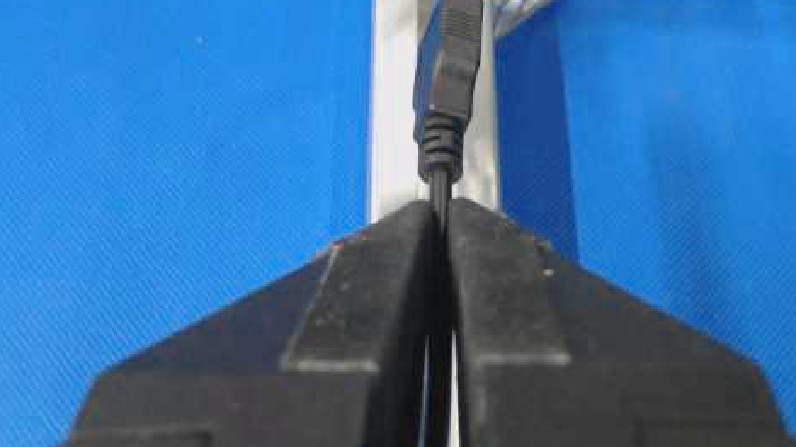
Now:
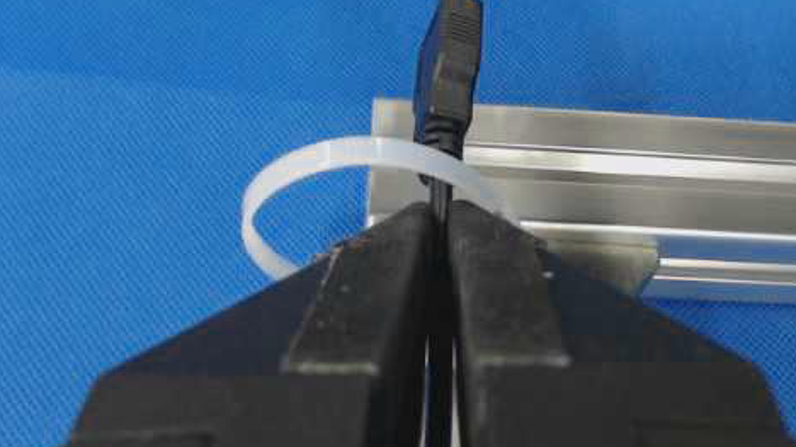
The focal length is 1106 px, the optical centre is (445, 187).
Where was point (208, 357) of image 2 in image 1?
on the gripper
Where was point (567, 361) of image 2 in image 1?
on the gripper
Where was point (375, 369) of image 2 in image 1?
on the gripper
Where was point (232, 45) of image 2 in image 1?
out of view
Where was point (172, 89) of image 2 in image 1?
out of view
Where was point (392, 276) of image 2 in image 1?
on the gripper
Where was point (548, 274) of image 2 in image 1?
on the gripper
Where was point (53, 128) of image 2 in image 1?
out of view
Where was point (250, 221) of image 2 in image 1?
out of view
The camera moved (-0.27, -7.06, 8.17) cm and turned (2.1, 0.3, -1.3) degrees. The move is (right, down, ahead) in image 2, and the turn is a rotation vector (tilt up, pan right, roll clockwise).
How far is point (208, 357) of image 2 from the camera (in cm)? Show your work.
In image 1: it moves with the camera, so can't triangulate
Depth by eye ≈ 9.5 cm
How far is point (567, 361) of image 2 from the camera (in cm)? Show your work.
In image 1: it moves with the camera, so can't triangulate
Depth by eye ≈ 9.2 cm
